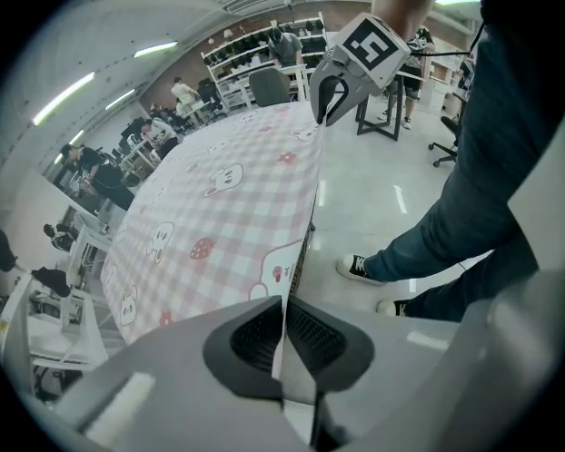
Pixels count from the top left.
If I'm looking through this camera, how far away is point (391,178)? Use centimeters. approx. 92.8 centimeters
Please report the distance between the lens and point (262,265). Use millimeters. approx. 145 millimeters
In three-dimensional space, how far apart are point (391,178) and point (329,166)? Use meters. approx. 0.547 meters
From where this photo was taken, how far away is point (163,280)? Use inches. approx. 6.5 inches
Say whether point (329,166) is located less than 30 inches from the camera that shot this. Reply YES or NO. NO
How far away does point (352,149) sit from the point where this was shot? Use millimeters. approx. 1184 millimeters
